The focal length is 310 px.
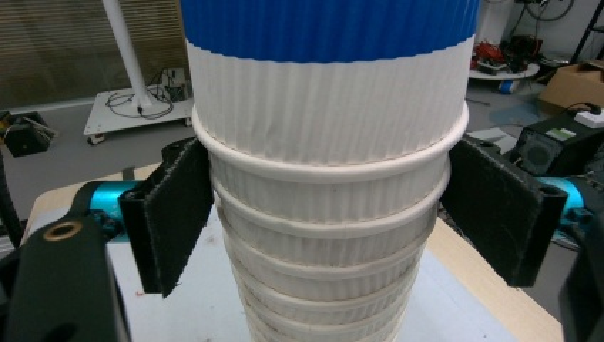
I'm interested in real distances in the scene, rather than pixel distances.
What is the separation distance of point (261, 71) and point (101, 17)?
9.069ft

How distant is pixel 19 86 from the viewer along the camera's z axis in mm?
2200

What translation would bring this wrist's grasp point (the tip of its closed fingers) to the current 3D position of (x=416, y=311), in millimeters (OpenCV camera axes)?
(121, 153, 237)

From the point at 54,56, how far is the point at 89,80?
0.810 ft

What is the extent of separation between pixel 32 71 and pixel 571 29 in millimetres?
4262

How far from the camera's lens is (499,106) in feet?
7.502

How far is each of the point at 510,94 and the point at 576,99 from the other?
20.32 inches

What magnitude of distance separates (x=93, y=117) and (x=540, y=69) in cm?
345.5

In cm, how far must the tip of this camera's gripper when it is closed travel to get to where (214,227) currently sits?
37.9

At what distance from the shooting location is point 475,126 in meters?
2.057

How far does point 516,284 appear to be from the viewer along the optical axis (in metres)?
0.079

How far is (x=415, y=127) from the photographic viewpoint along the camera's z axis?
6.7 centimetres

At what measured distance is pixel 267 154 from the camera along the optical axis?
0.068m

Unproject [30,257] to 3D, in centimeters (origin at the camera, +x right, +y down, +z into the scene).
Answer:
(-5.0, 1.6, 5.6)

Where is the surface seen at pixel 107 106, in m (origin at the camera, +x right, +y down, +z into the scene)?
(-1.343, -0.445, 2.127)

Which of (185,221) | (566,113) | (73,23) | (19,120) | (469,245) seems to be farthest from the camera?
(73,23)

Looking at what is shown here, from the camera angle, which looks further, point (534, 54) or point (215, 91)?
point (534, 54)

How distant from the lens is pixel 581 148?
1.229m

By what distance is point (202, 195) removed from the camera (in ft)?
0.327

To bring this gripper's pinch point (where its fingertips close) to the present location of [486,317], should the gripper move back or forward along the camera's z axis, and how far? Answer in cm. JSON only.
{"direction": "forward", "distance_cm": 23.0}

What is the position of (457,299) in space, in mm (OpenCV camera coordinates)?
(182, 151, 359)

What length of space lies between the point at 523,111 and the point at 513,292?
2341mm

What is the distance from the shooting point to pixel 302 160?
6.6cm

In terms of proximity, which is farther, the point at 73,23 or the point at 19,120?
the point at 73,23

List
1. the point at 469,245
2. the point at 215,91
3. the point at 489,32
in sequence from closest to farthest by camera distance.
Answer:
the point at 215,91 → the point at 469,245 → the point at 489,32

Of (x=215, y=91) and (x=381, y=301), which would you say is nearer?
(x=215, y=91)

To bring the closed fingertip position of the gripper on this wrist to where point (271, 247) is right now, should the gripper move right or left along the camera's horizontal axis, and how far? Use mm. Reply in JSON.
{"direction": "left", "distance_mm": 17}
